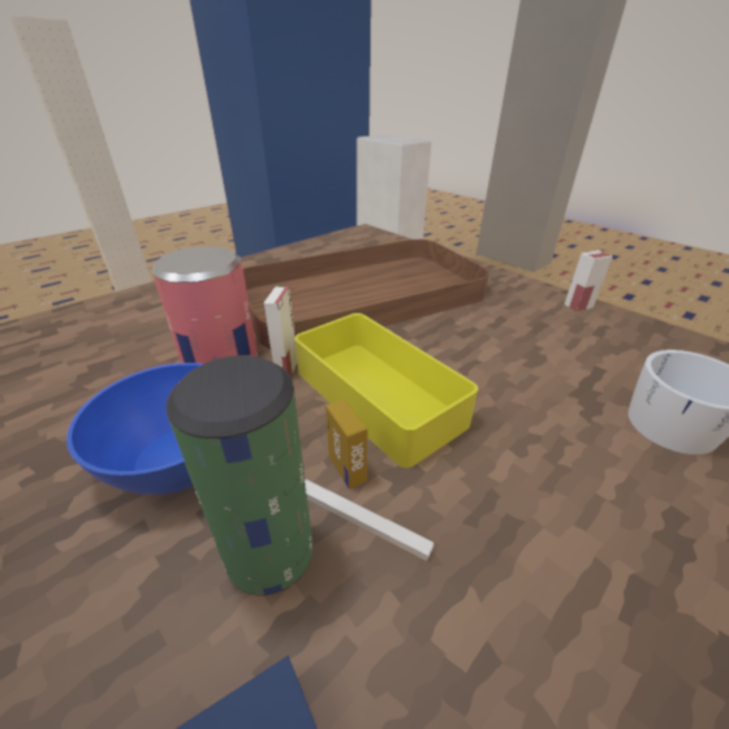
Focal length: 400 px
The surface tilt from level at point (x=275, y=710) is 0 degrees.
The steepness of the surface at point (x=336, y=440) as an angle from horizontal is 90 degrees.
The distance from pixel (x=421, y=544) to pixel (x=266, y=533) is 10 cm.
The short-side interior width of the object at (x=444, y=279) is 17 cm.
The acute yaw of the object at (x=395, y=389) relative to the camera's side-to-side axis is 51 degrees.
